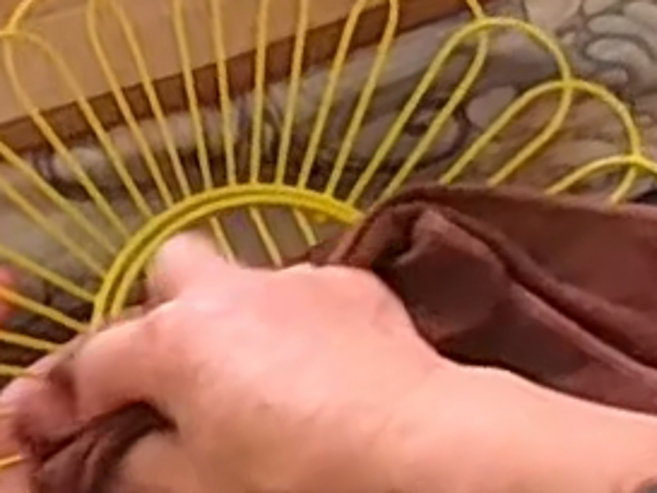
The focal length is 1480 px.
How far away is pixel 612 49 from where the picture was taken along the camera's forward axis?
0.626 m

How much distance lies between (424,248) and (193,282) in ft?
0.411

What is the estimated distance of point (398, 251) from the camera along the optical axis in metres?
0.556

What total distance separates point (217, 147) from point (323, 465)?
21.1 centimetres

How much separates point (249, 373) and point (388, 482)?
0.160ft

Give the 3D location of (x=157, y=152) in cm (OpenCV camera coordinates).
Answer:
(-6.5, -3.6, 56.3)

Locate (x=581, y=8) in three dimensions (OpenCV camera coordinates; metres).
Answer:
(0.104, -0.098, 0.612)

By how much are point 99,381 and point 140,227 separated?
12.3 cm

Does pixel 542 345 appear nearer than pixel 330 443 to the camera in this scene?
No

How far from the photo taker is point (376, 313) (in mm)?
439

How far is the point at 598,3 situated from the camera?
24.14 inches

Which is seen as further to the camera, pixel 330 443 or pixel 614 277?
pixel 614 277

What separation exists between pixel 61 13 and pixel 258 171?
0.103 meters

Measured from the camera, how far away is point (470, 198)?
22.75 inches

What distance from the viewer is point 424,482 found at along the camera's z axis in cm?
38.1

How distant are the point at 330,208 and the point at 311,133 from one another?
3.1 centimetres

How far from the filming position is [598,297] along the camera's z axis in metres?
0.552

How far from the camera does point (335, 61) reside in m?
0.579

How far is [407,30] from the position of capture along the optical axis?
1.897 ft

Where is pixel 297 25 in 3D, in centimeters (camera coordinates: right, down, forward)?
(-1.2, -8.6, 57.2)
